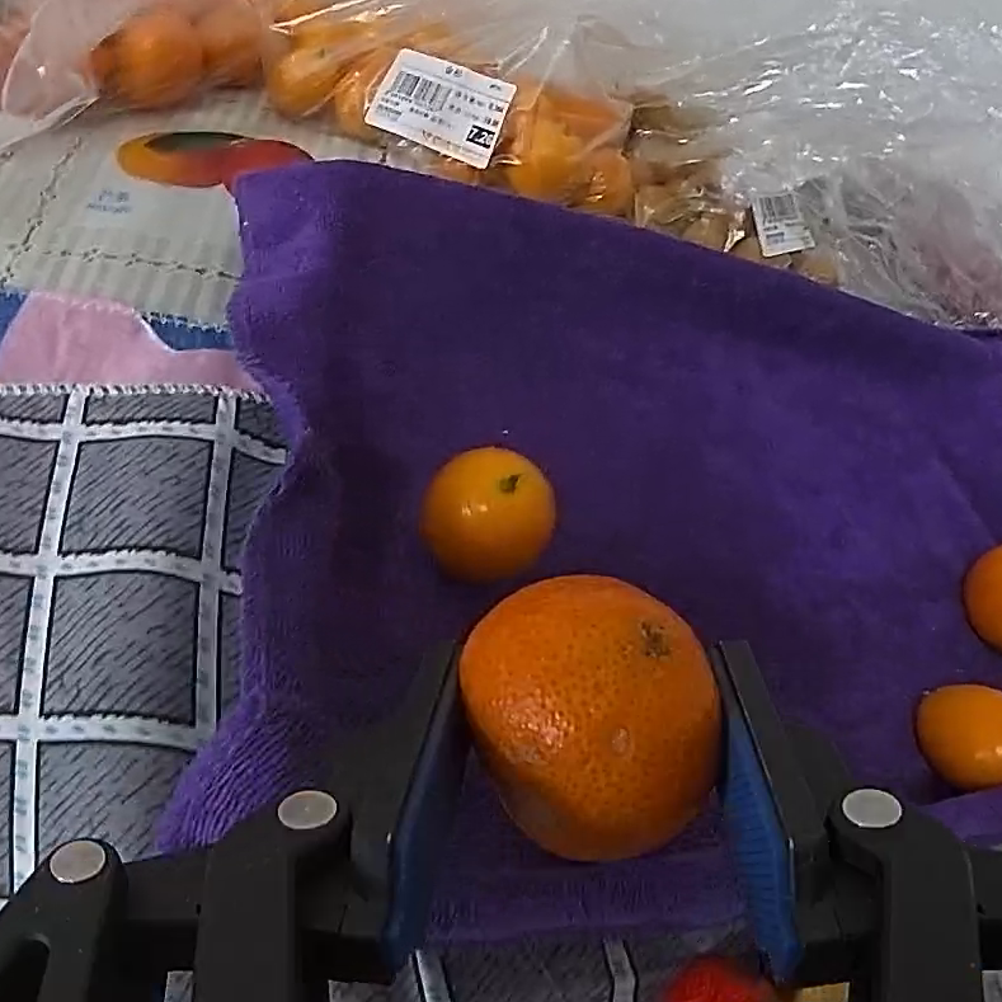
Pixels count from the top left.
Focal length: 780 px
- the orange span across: 3.3cm
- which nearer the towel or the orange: the orange
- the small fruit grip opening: 3.0cm
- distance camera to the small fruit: 16.9cm
